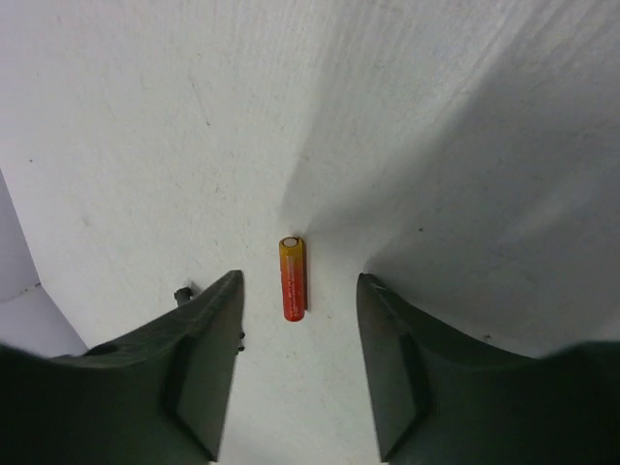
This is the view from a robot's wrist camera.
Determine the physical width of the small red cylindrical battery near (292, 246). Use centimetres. 1.1cm
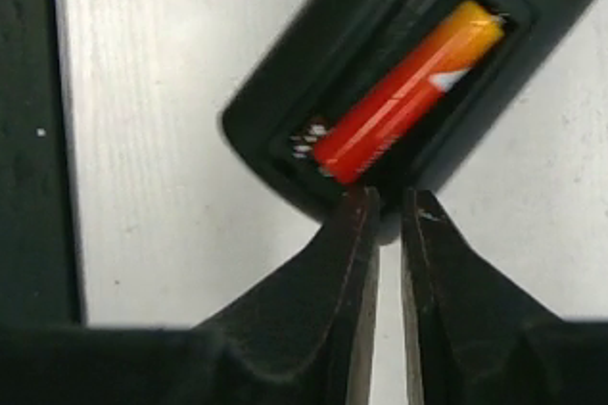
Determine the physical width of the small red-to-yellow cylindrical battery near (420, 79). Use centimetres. 1.0cm
